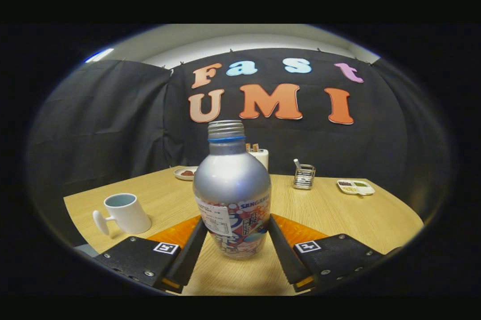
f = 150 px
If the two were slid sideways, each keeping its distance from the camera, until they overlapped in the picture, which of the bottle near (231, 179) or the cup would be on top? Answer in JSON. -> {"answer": "the bottle"}
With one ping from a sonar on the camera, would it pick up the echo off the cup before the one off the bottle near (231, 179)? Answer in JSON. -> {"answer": "no"}
